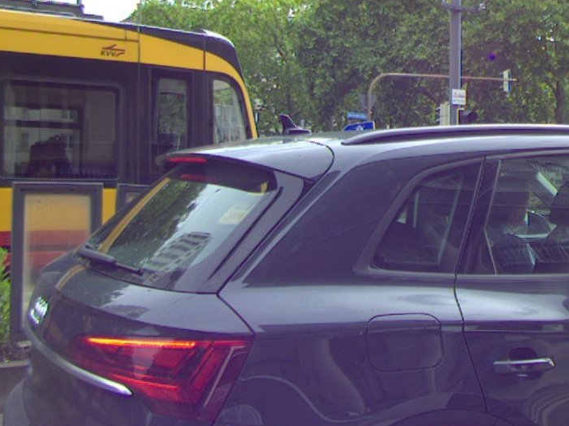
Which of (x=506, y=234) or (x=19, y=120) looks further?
(x=19, y=120)

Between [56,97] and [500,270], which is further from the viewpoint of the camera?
[56,97]

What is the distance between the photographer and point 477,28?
36.1 meters

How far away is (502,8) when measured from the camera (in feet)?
113

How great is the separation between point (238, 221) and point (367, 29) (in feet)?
153

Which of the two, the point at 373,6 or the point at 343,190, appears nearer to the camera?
the point at 343,190

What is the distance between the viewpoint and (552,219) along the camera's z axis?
9.65 ft

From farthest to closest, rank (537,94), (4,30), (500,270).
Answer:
(537,94) > (4,30) > (500,270)

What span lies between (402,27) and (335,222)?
140 feet

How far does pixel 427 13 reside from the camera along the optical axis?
42.9 metres

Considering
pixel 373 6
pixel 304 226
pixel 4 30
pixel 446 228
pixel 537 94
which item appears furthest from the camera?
pixel 537 94

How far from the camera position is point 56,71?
10.4m

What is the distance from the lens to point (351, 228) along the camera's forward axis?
2.25 metres

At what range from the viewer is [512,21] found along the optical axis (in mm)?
34231

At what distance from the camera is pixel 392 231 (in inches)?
98.4

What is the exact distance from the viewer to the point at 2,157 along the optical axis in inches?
395

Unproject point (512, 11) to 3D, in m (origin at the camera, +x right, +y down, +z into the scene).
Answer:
(10.37, -8.78, 34.76)

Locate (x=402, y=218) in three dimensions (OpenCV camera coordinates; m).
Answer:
(0.36, 0.02, 2.40)

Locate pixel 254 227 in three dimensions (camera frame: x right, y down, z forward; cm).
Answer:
(-7, 4, 211)

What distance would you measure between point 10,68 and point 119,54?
133 centimetres

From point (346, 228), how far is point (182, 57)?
922 cm

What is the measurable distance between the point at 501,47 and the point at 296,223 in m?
38.9

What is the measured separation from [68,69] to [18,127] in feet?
2.99
